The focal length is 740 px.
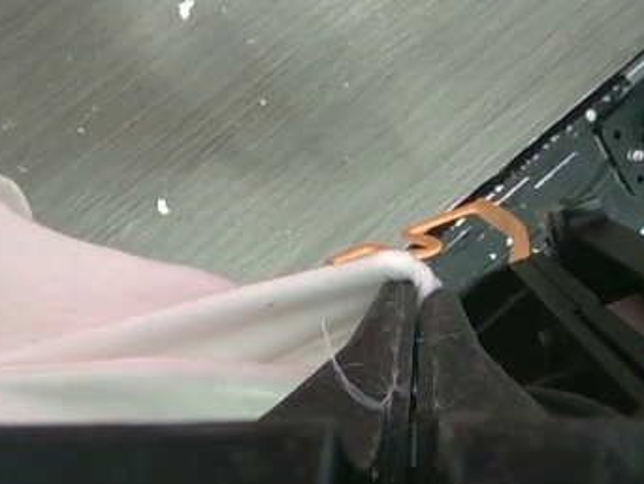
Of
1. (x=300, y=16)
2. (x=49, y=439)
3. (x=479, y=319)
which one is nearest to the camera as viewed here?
(x=49, y=439)

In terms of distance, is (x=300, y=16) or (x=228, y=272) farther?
(x=228, y=272)

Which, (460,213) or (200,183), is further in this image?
(460,213)

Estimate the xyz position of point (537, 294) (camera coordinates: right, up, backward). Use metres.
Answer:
(0.051, -0.012, -0.170)

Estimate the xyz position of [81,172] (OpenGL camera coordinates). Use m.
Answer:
(-0.124, 0.037, -0.404)

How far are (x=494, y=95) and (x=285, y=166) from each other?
0.466ft

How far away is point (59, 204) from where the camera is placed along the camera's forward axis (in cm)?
40.5

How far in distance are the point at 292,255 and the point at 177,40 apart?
5.45 inches

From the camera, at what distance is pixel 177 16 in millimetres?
395

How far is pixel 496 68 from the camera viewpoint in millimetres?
455

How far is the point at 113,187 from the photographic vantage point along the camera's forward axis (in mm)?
411

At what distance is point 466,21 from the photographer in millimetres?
441

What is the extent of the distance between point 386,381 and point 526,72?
40.9cm

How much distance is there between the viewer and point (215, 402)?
19.4cm

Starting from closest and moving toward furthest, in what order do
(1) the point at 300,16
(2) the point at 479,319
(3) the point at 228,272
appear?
(2) the point at 479,319
(1) the point at 300,16
(3) the point at 228,272

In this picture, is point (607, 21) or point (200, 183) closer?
point (200, 183)

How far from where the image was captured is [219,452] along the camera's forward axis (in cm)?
3.6

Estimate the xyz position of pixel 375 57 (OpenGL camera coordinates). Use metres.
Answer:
(0.032, 0.109, -0.431)

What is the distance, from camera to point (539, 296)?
0.169m

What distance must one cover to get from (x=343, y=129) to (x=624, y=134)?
203 millimetres

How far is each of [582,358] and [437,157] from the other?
12.95 inches

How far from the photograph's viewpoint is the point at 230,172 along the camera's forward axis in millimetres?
426

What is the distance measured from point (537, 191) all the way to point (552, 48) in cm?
9.6
